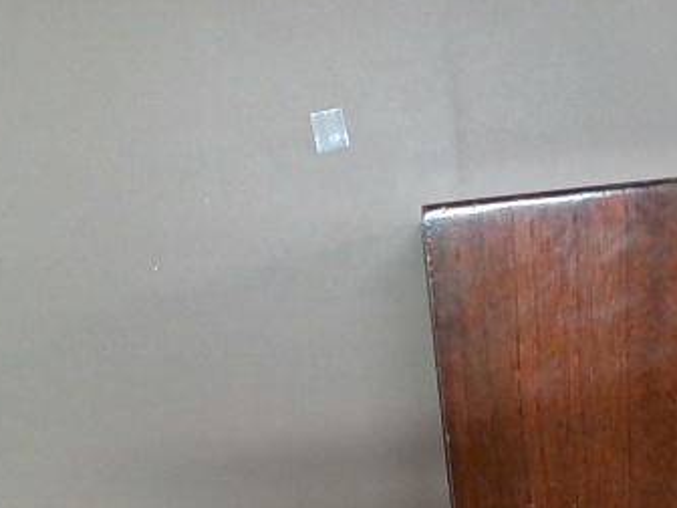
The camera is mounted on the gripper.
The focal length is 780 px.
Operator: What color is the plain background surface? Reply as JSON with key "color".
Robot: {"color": "grey"}
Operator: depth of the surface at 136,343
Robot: 597 millimetres or so.
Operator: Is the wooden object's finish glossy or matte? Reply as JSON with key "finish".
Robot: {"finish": "glossy"}
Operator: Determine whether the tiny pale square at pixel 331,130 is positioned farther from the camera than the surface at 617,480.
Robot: Yep
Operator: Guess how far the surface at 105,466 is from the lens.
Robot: It's roughly 597 millimetres from the lens.
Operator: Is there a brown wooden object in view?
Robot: Yes, at the lower right.
